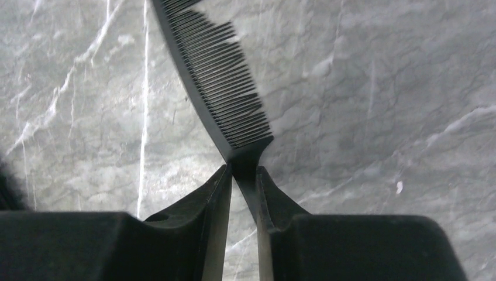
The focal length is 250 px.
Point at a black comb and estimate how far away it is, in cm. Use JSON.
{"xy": [207, 55], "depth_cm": 13.5}
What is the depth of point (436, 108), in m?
0.132
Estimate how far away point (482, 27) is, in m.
0.119
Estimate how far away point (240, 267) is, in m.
0.177
